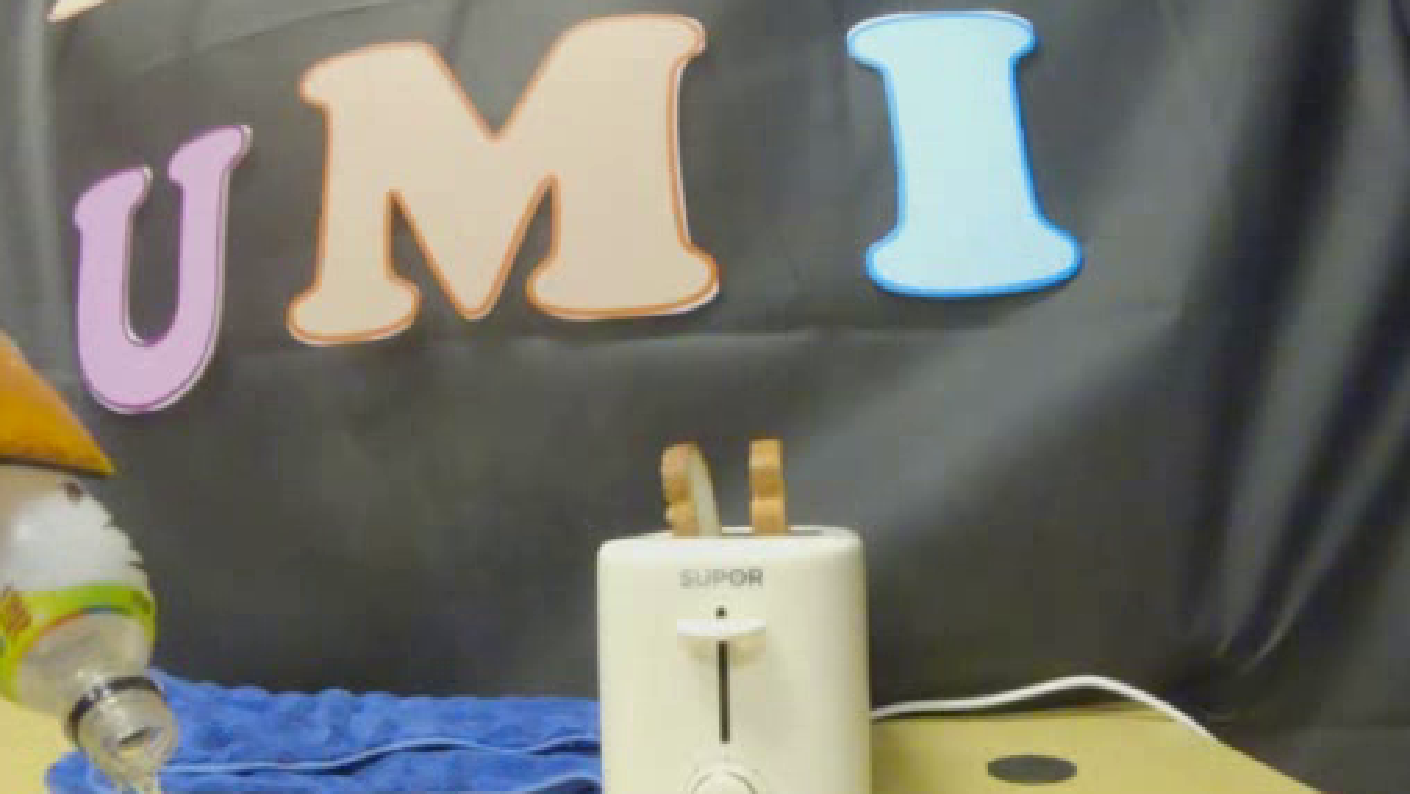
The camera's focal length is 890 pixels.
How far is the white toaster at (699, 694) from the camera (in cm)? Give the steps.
True size: about 13.1 cm
Opposite edges: (601, 697), (864, 690)
Apparent size = sqrt((864 - 601)^2 + (697 - 690)^2) = 263 px
Distance = focal length * true size / apparent size = 890 * 13.1 / 263 = 44.3 cm
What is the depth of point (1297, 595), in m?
0.70
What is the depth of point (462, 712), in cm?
59.8
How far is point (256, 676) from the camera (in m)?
0.78
